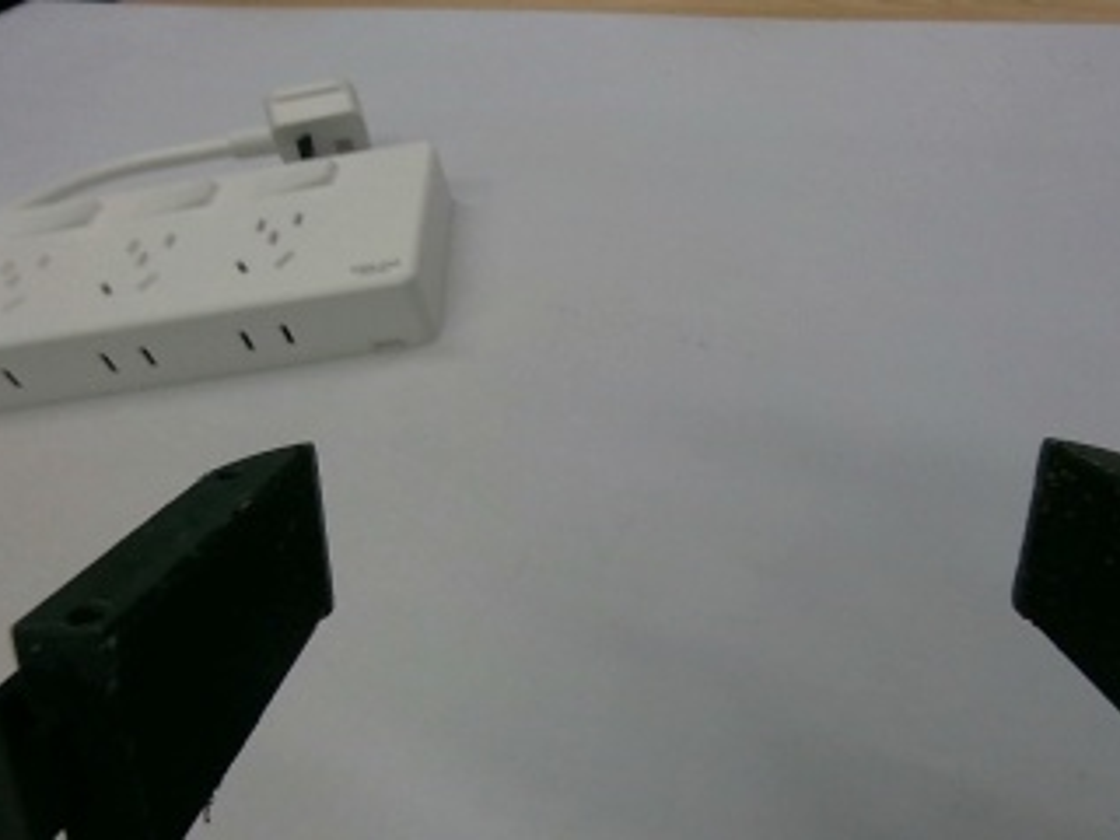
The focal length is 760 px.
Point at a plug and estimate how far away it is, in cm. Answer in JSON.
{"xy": [313, 113], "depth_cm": 29.0}
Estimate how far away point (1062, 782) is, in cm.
13.0
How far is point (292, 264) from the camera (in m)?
0.231
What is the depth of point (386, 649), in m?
0.164
